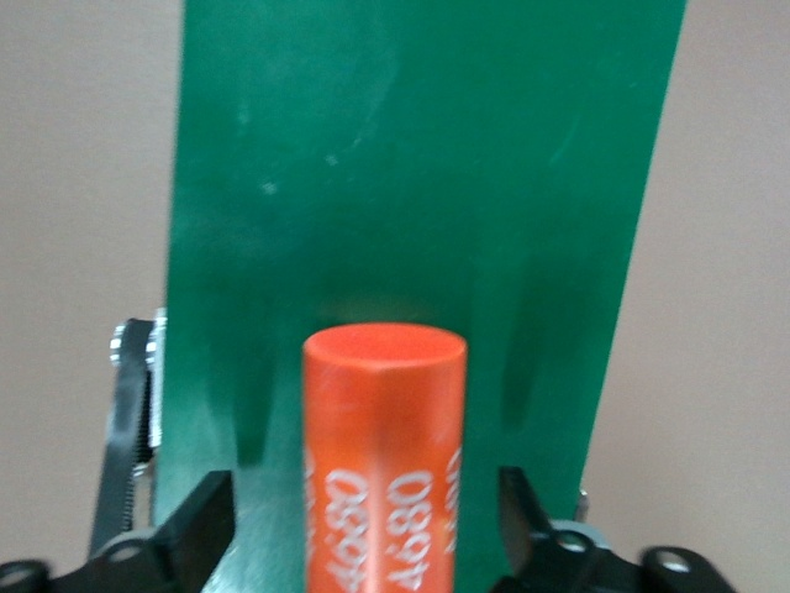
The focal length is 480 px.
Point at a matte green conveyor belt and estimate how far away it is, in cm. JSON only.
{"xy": [426, 161], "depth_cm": 14.7}
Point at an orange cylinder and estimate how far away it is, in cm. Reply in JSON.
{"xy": [385, 383], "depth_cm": 11.2}
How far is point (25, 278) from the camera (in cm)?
20.7
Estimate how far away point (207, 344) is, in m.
0.151
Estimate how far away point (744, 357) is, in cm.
25.7
